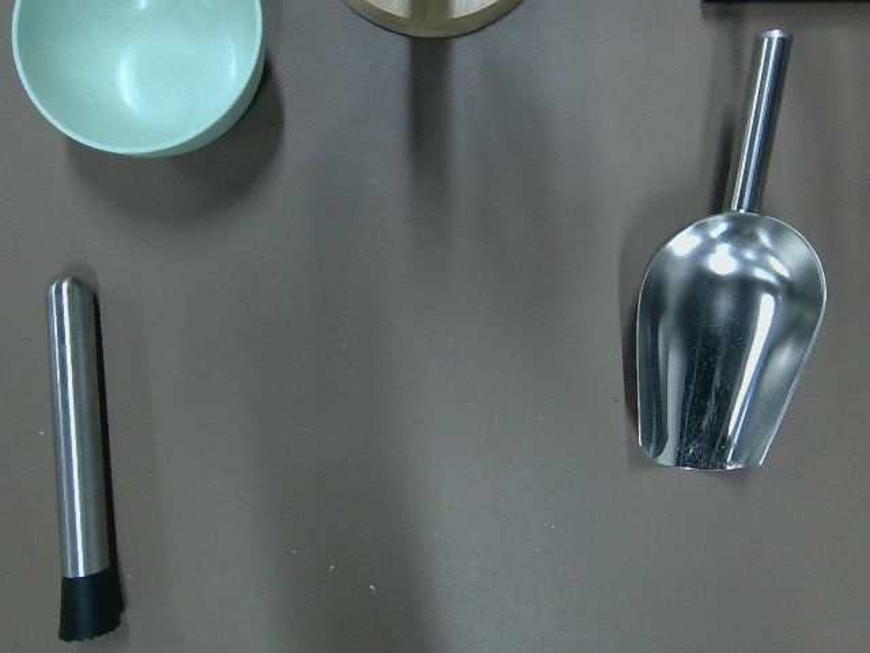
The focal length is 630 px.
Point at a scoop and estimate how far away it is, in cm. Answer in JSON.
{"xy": [732, 291], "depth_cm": 33.5}
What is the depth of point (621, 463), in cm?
37.0
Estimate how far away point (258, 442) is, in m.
0.377
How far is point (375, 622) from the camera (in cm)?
37.2
